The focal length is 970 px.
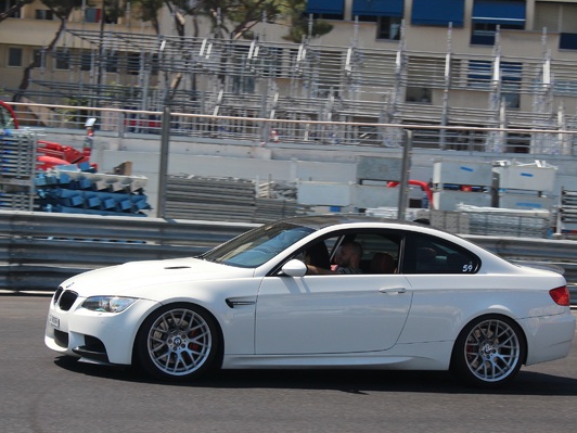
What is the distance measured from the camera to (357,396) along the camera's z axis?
7.38 m

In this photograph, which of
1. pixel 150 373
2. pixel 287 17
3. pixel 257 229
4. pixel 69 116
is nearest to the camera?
pixel 150 373

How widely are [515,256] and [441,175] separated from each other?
6.18ft

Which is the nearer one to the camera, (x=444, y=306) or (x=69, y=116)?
(x=444, y=306)

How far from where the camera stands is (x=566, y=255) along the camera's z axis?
13.2 metres

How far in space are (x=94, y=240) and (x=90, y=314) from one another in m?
5.04

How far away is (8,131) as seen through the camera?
1302cm

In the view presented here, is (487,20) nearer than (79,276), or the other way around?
(79,276)

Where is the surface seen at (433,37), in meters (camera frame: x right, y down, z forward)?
(7.78, -9.62, 52.00)

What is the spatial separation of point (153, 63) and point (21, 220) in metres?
28.8

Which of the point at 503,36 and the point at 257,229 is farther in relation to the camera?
the point at 503,36

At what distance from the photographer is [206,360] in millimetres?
7311

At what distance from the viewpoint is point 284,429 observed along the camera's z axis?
626 cm

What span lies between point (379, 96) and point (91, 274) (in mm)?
32235

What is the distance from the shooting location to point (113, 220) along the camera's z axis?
39.8 feet

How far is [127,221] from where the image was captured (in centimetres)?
1219

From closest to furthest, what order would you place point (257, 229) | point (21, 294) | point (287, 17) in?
point (257, 229) → point (21, 294) → point (287, 17)

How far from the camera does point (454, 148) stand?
666 inches

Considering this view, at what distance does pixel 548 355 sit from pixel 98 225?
6163mm

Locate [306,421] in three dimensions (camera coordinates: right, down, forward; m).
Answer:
(0.12, 1.38, 6.48)

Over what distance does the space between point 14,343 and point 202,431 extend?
3205 mm

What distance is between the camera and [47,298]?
1175 centimetres

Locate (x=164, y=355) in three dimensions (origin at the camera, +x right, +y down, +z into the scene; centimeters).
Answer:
(-94, 105, 727)
